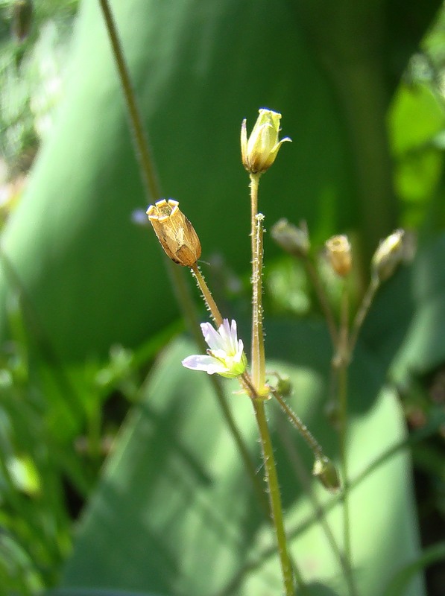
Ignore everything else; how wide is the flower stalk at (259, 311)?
1 millimeter.
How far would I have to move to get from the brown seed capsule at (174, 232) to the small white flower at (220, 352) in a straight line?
13 millimeters.
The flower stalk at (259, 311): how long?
19 millimeters.
